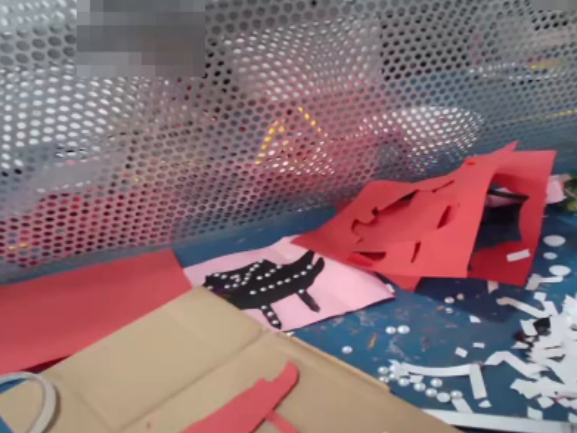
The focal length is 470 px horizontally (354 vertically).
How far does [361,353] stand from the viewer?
0.326 m

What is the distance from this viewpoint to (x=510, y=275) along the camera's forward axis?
0.371 meters

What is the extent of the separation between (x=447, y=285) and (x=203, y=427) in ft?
0.767

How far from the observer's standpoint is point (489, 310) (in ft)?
1.136

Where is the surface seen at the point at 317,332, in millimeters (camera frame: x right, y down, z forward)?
(23, 121, 353)

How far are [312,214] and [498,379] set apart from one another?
309mm

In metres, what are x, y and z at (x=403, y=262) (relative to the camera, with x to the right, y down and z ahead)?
(0.097, 0.052, 0.383)

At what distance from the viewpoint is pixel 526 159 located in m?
0.374

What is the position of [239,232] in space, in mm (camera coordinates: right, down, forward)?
(-53, 26, 525)

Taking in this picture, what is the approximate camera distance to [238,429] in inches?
10.98

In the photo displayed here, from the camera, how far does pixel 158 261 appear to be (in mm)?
498

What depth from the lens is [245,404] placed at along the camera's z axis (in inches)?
11.64

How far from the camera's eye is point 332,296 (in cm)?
38.4

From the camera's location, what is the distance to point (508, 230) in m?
0.436
